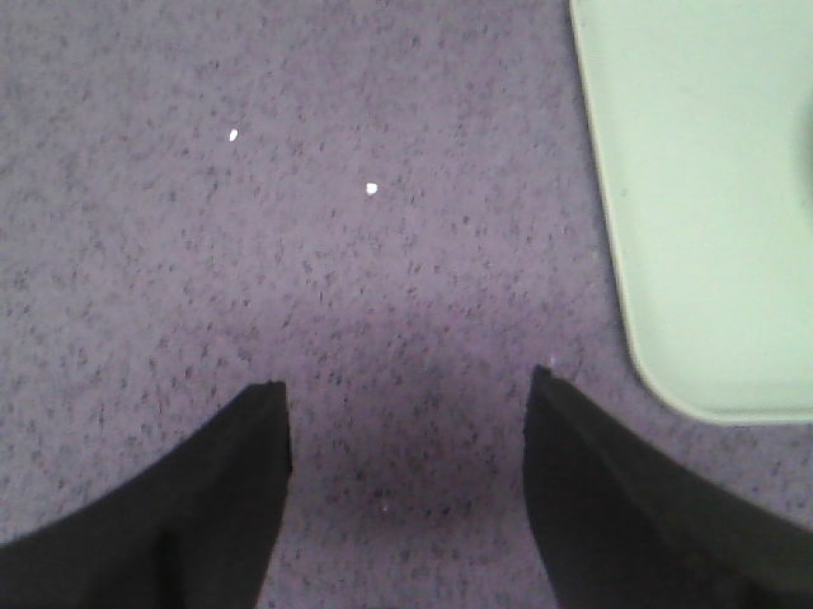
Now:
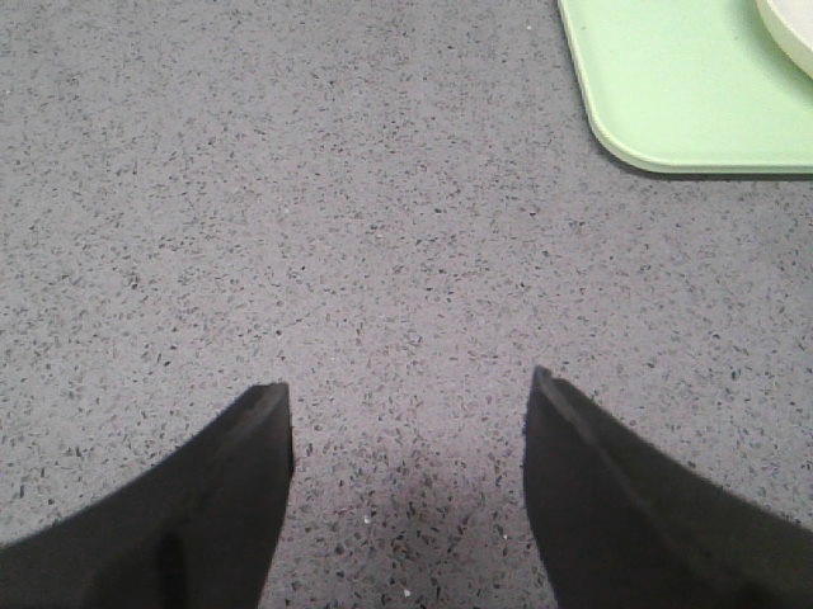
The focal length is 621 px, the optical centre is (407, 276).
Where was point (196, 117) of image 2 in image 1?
[168, 339]
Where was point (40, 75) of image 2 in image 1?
out of view
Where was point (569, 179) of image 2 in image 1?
hidden
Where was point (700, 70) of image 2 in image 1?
[757, 252]
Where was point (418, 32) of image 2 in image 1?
[429, 195]
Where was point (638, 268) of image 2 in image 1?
hidden
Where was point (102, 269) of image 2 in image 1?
hidden
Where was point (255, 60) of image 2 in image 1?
[237, 245]
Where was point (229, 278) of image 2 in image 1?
hidden
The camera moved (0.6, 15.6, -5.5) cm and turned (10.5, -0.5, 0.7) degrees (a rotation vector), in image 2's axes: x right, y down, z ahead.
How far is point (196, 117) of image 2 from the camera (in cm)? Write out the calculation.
Match in image 1: (168, 339)
Lens distortion: small
With the camera's turn undone = (168, 339) rotated by (-10.5, 0.5, -0.7) degrees = (167, 460)
Parallax in y = 460 - 117 = 343 px
Pixels from centre = 460 - 276 = 184 px
Depth = (focal length × move down - pixels from centre × move ahead) / parallax = (621 × 15.6 - 184 × (-5.5)) / 343 = (9687.6 - (-1012)) / 343 = 10699.6 / 343 = 31.2 cm
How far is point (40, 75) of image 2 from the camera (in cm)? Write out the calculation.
Match in image 1: out of view, so can't triangulate
Depth by eye ≈ 32.5 cm
